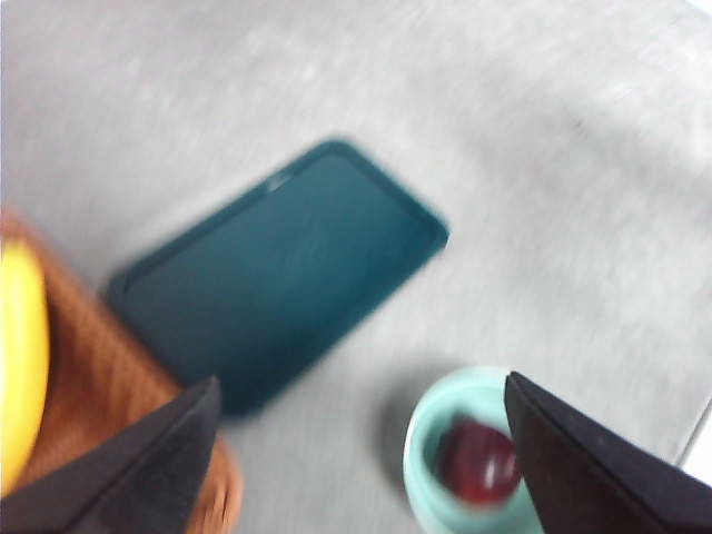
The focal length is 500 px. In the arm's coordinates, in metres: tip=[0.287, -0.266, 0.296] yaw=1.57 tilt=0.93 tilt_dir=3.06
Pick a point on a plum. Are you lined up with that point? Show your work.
Plum: at (481, 461)
Where the gripper would land if lowered straight down: (326, 519)
Gap right in the image: about 0.099 m
Gap up in the image: about 0.030 m
Image right, in the arm's axes = (cos(yaw), sin(yaw)) = (cos(1.57), sin(1.57)) = (0.001, 1.000)
Image up, in the arm's axes = (-sin(yaw), cos(yaw)) = (-1.000, 0.001)
Move = gap right * image right + gap up * image up = 0.099 * (0.001, 1.000) + 0.030 * (-1.000, 0.001) = (-0.030, 0.099) m
Goal = tip + move = (0.287, -0.266) + (-0.030, 0.099) = (0.257, -0.167) m
Length of the move = sqrt((-0.030)^2 + 0.099^2) = 0.103 m
Lined up (within 0.02 m)? 0.103 >= 0.02, so no
